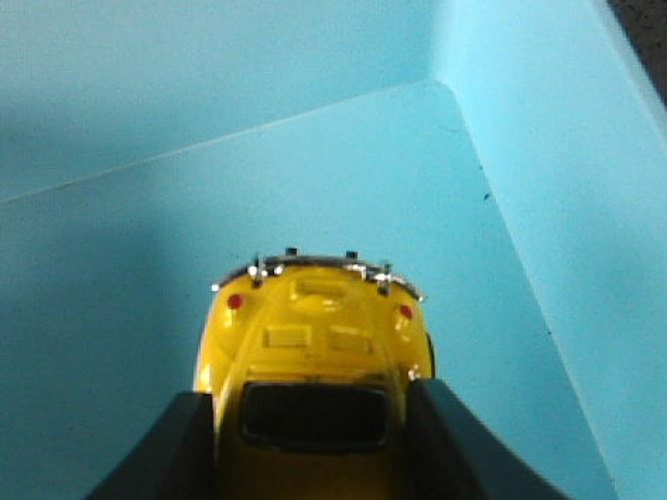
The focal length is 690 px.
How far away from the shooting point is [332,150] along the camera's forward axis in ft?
0.889

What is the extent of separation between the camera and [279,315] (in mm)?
119

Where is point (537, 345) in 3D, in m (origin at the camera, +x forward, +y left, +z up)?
(0.238, -0.069, -0.032)

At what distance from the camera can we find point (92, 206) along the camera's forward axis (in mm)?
272

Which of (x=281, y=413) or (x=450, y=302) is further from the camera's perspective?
(x=450, y=302)

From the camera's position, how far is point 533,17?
0.191m

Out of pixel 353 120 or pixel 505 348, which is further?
pixel 353 120

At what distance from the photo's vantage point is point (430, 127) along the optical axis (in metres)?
0.269

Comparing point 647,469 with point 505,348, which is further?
point 505,348

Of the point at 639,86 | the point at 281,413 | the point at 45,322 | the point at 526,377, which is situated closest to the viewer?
the point at 281,413

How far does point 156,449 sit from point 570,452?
0.173 m

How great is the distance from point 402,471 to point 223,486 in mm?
29

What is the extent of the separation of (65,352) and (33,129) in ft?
0.263

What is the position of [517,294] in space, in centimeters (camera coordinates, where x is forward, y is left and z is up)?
(24.4, -6.4, -1.6)

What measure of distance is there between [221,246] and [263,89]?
60 millimetres

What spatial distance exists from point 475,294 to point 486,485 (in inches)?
6.62

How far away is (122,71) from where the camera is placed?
223mm

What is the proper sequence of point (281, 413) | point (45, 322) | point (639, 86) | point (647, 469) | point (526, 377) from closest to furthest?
point (281, 413)
point (639, 86)
point (647, 469)
point (526, 377)
point (45, 322)

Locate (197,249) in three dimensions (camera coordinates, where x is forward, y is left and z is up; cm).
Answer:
(26.4, 5.2, 0.0)

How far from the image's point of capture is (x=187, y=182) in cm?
27.2

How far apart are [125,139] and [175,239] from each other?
0.041 metres

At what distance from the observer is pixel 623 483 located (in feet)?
0.730

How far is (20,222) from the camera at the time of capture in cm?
27.3
